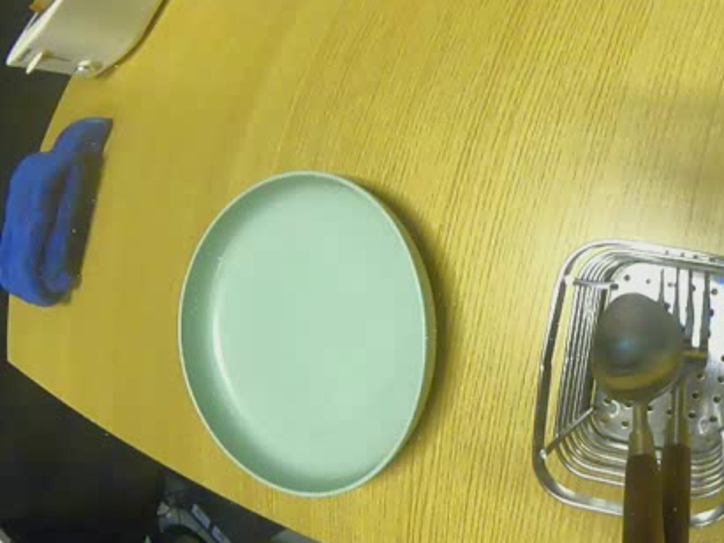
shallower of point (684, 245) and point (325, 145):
point (684, 245)
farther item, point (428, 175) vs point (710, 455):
point (428, 175)
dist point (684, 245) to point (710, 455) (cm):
12.0
